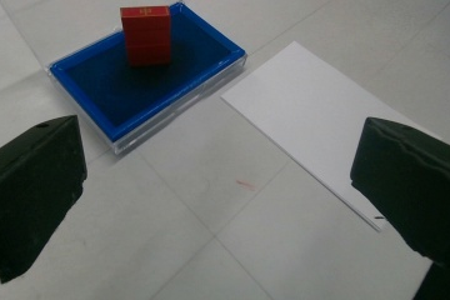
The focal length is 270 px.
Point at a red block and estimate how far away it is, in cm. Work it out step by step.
Location: (145, 20)
Opposite edges: (125, 37), (169, 34)
Span in the image = √((169 − 125)² + (37 − 34)²) = 44 px
Physical span ≈ 3.0 cm
Distance = focal length × physical span / span in the image = 270 × 3.0 / 44 = 18.4 cm
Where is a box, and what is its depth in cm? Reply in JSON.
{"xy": [130, 99], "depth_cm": 19.5}
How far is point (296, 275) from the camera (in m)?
0.162
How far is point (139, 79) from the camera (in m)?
0.205
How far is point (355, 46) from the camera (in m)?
0.268
